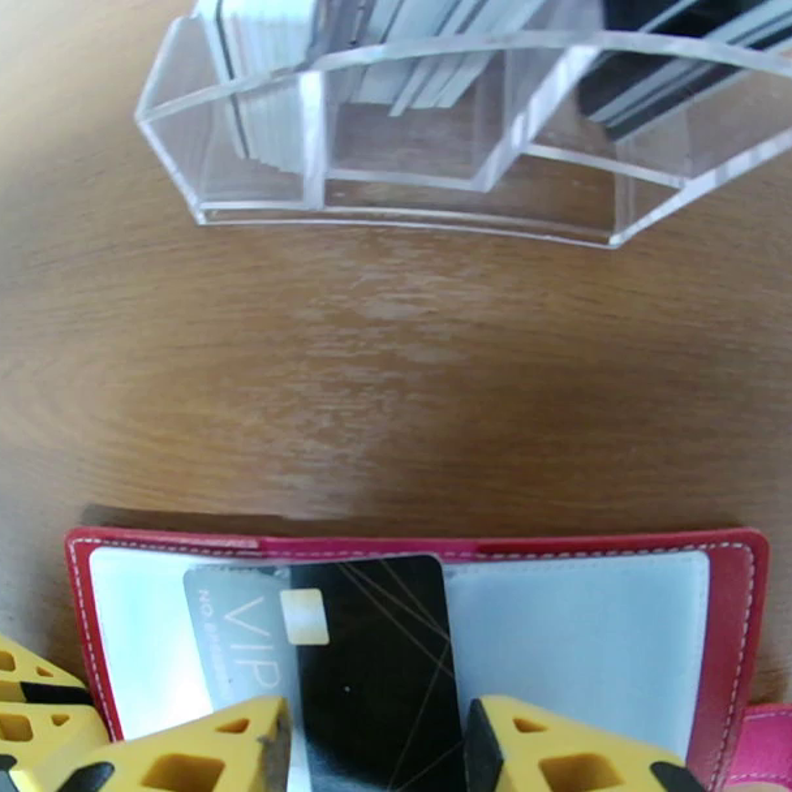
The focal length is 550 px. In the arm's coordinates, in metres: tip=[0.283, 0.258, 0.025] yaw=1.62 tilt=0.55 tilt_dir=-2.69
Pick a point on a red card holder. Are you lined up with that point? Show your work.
Red card holder: at (408, 549)
Spot straight below the gripper: (416, 692)
Gap right in the picture: about -0.004 m
Gap up in the picture: about 0.026 m
Picture right, in the arm's axes = (cos(yaw), sin(yaw)) = (cos(1.62), sin(1.62)) = (-0.049, 0.999)
Picture up, in the arm's axes = (-sin(yaw), cos(yaw)) = (-0.999, -0.049)
Move = gap right * picture right + gap up * picture up = -0.004 * (-0.049, 0.999) + 0.026 * (-0.999, -0.049) = (-0.026, -0.005) m
Target = tip + move = (0.283, 0.258) + (-0.026, -0.005) = (0.257, 0.253) m
Length of the move = sqrt((-0.026)^2 + (-0.005)^2) = 0.026 m
Lined up (within 0.02 m)? 0.026 >= 0.02, so no
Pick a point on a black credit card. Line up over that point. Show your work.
Black credit card: at (370, 650)
Spot straight below the gripper: (416, 692)
Gap right in the picture: about -0.010 m
Gap up in the picture: about 0.008 m
Picture right, in the arm's axes = (cos(yaw), sin(yaw)) = (cos(1.62), sin(1.62)) = (-0.049, 0.999)
Picture up, in the arm's axes = (-sin(yaw), cos(yaw)) = (-0.999, -0.049)
Move = gap right * picture right + gap up * picture up = -0.010 * (-0.049, 0.999) + 0.008 * (-0.999, -0.049) = (-0.008, -0.010) m
Target = tip + move = (0.283, 0.258) + (-0.008, -0.010) = (0.275, 0.248) m
Length of the move = sqrt((-0.008)^2 + (-0.010)^2) = 0.013 m
Lined up to begin with (within 0.02 m)? 0.013 < 0.02, so yes
